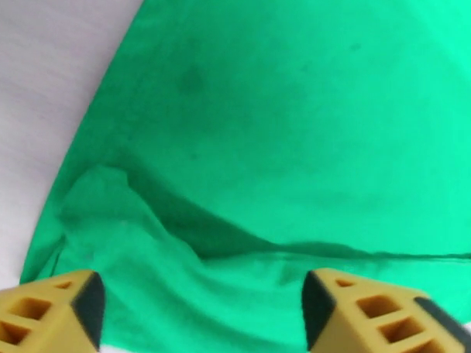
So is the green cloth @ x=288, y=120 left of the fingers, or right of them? Easy: right.
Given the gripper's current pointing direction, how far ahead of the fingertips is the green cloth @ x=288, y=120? Looks like 75 mm.
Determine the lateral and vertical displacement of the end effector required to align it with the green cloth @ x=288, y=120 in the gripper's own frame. It's 43 mm right and 25 mm up in the gripper's frame.
